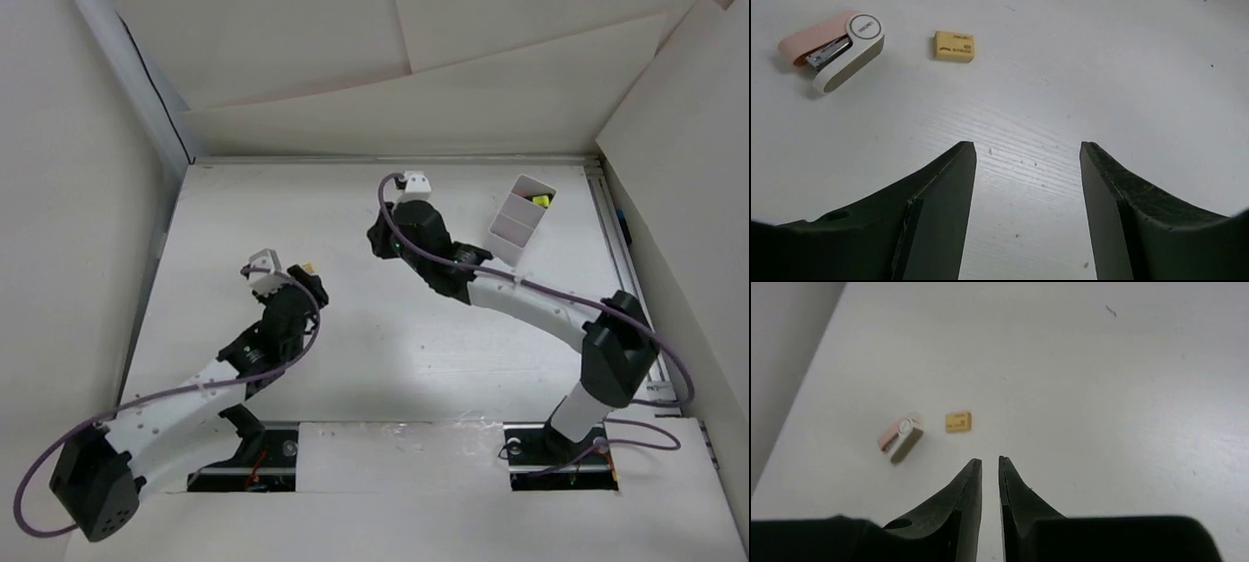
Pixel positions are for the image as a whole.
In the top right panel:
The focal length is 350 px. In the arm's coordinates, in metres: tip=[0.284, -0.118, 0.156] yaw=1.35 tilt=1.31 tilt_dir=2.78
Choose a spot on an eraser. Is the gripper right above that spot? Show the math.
Eraser: pixel (954, 45)
Where the gripper would land: (945, 196)
Gap right in the picture ≈ -0.007 m (measured in the arm's xy plane; from this camera angle, the point appears right of the landing spot)
Gap up in the picture ≈ 0.124 m
Picture right, in the arm's axes = (cos(yaw), sin(yaw)) = (cos(1.35), sin(1.35)) = (0.219, 0.976)
Picture up, in the arm's axes = (-sin(yaw), cos(yaw)) = (-0.976, 0.219)
Move = gap right · picture right + gap up · picture up = -0.007 · (0.219, 0.976) + 0.124 · (-0.976, 0.219) = (-0.123, 0.020) m
Goal = tip + move = (0.284, -0.118) + (-0.123, 0.020) = (0.161, -0.098) m
Distance to move = √((-0.123)² + 0.020²) = 0.125 m
Lined up (within 0.02 m)? 0.125 ≥ 0.02, so no
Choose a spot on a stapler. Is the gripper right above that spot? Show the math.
Stapler: pixel (837, 51)
Where the gripper would land: (945, 196)
Gap right in the picture ≈ -0.090 m
Gap up in the picture ≈ 0.092 m
Picture right, in the arm's axes = (cos(yaw), sin(yaw)) = (cos(1.35), sin(1.35)) = (0.219, 0.976)
Picture up, in the arm's axes = (-sin(yaw), cos(yaw)) = (-0.976, 0.219)
Move = gap right · picture right + gap up · picture up = -0.090 · (0.219, 0.976) + 0.092 · (-0.976, 0.219) = (-0.110, -0.068) m
Goal = tip + move = (0.284, -0.118) + (-0.110, -0.068) = (0.174, -0.186) m
Distance to move = √((-0.110)² + (-0.068)²) = 0.129 m
Lined up (within 0.02 m)? 0.129 ≥ 0.02, so no
